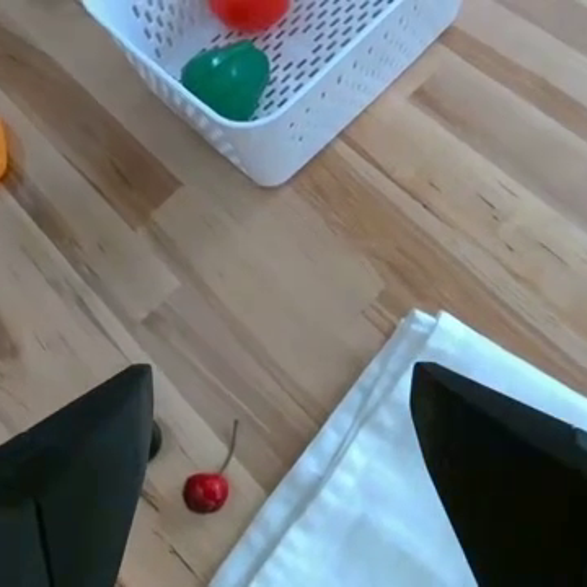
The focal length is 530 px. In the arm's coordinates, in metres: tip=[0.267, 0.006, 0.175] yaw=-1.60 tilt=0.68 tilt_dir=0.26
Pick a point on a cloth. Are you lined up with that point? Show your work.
Cloth: at (349, 527)
Where the gripper would land if lowered vertically: (336, 425)
Gap right in the image ≈ 0.005 m
Gap up in the image ≈ -0.049 m
Image right, in the arm's axes = (cos(yaw), sin(yaw)) = (cos(-1.60), sin(-1.60)) = (-0.029, -1.000)
Image up, in the arm's axes = (-sin(yaw), cos(yaw)) = (1.000, -0.029)
Move = gap right × image right + gap up × image up = 0.005 × (-0.029, -1.000) + (-0.049) × (1.000, -0.029) = (-0.049, -0.004) m
New position = tip + move = (0.267, 0.006) + (-0.049, -0.004) = (0.218, 0.002) m
Distance to move = √((-0.049)² + (-0.004)²) = 0.049 m
Lined up (within 0.02 m)? 0.049 ≥ 0.02, so no
